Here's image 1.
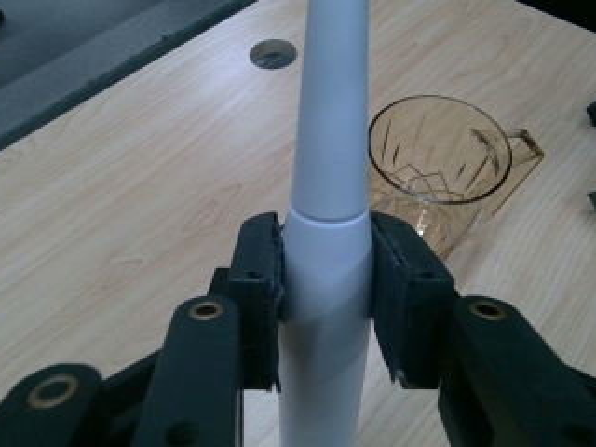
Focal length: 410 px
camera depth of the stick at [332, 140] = 8cm
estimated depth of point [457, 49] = 42cm
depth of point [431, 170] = 28cm
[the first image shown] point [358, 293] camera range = 9cm
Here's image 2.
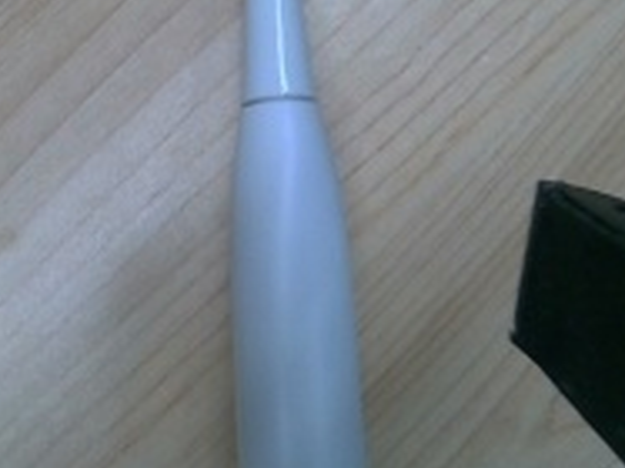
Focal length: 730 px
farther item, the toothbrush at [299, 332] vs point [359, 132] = point [359, 132]
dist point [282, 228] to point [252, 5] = 5cm
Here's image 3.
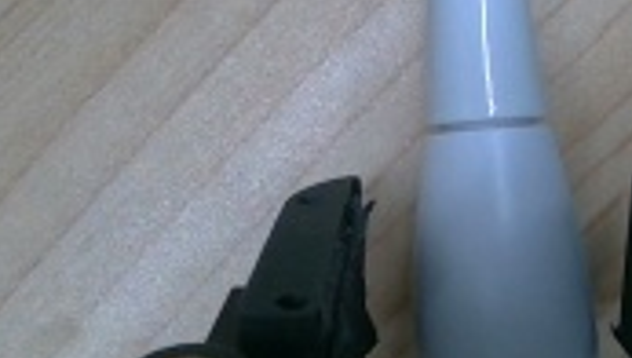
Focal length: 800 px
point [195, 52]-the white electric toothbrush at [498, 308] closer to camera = the white electric toothbrush at [498, 308]
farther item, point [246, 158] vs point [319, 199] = point [246, 158]
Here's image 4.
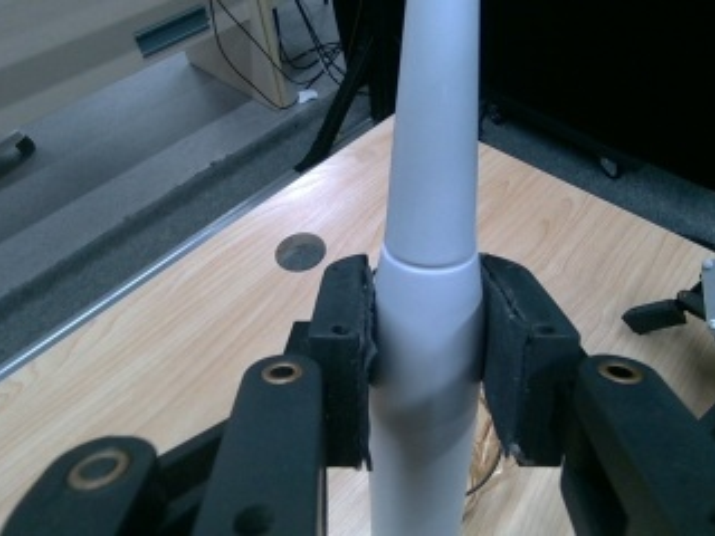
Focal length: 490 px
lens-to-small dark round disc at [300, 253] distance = 48cm
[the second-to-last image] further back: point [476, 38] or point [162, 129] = point [162, 129]
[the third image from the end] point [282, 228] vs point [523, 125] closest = point [282, 228]
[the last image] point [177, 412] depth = 38cm
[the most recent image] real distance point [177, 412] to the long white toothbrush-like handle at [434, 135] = 37cm
